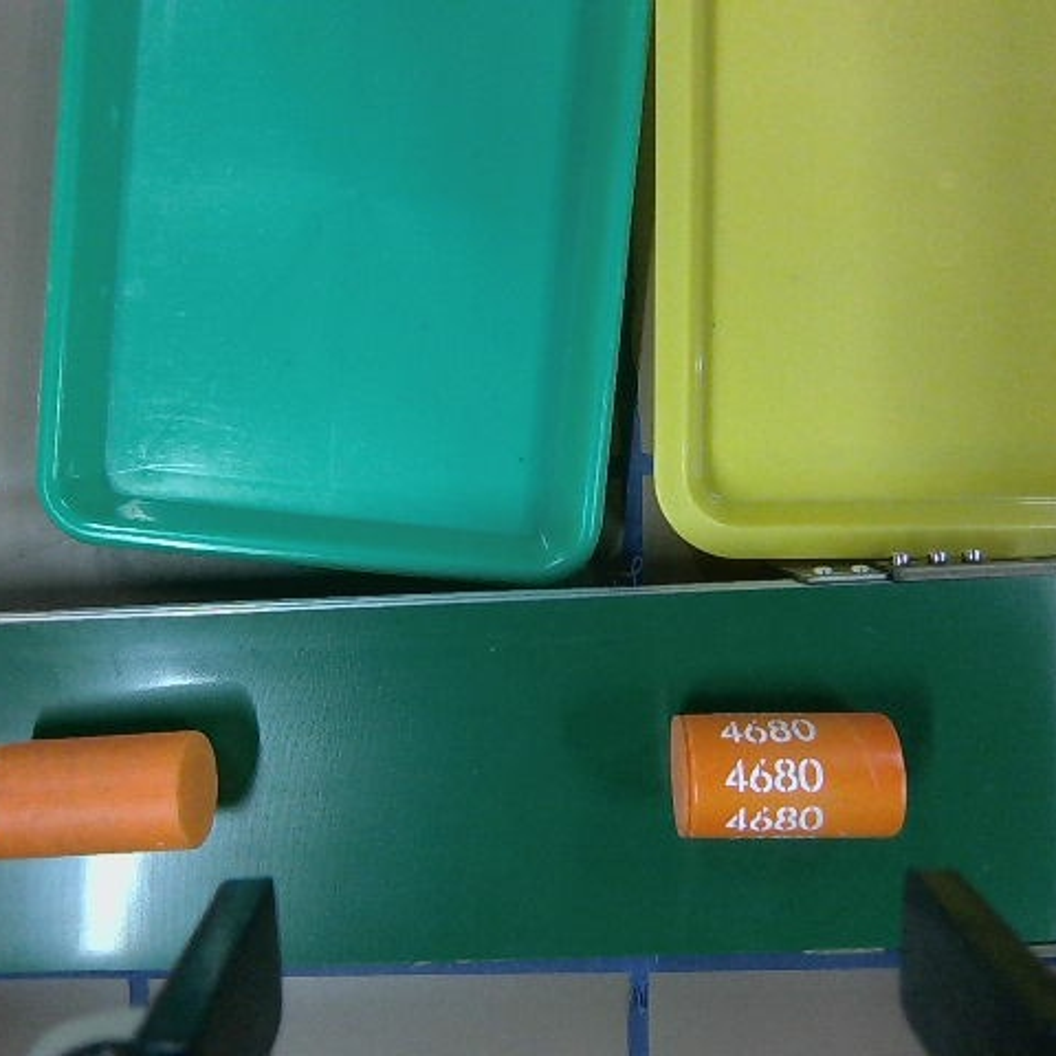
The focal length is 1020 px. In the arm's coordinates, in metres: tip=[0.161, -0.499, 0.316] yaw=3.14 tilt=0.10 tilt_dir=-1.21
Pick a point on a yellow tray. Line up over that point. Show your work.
Yellow tray: pixel (933, 207)
Where the gripper would land: (561, 661)
Gap right in the image ≈ 0.172 m
Gap up in the image ≈ 0.191 m
Image right, in the arm's axes = (cos(yaw), sin(yaw)) = (cos(3.14), sin(3.14)) = (-1.000, 0.002)
Image up, in the arm's axes = (-sin(yaw), cos(yaw)) = (-0.002, -1.000)
Move = gap right × image right + gap up × image up = 0.172 × (-1.000, 0.002) + 0.191 × (-0.002, -1.000) = (-0.172, -0.191) m
New position = tip + move = (0.161, -0.499) + (-0.172, -0.191) = (-0.011, -0.690) m
Distance to move = √((-0.172)² + (-0.191)²) = 0.257 m
Lined up to begin with (within 0.02 m)? 0.257 ≥ 0.02, so no
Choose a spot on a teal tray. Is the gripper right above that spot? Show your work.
Teal tray: pixel (342, 214)
Where the gripper would land: (561, 661)
Gap right in the image ≈ -0.094 m
Gap up in the image ≈ 0.198 m
Image right, in the arm's axes = (cos(yaw), sin(yaw)) = (cos(3.14), sin(3.14)) = (-1.000, 0.002)
Image up, in the arm's axes = (-sin(yaw), cos(yaw)) = (-0.002, -1.000)
Move = gap right × image right + gap up × image up = -0.094 × (-1.000, 0.002) + 0.198 × (-0.002, -1.000) = (0.094, -0.198) m
New position = tip + move = (0.161, -0.499) + (0.094, -0.198) = (0.255, -0.697) m
Distance to move = √(0.094² + (-0.198)²) = 0.219 m
Lined up (within 0.02 m)? 0.219 ≥ 0.02, so no
